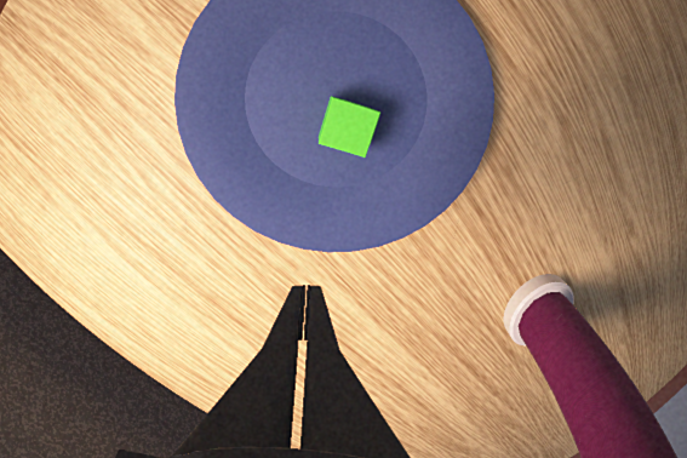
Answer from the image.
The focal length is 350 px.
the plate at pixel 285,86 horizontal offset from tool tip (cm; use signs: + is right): -2
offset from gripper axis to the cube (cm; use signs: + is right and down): (2, -6)
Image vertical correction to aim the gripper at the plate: up
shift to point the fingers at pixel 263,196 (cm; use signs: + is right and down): (-4, 0)
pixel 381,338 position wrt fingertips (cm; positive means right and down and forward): (7, 16, 14)
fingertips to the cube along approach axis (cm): 10
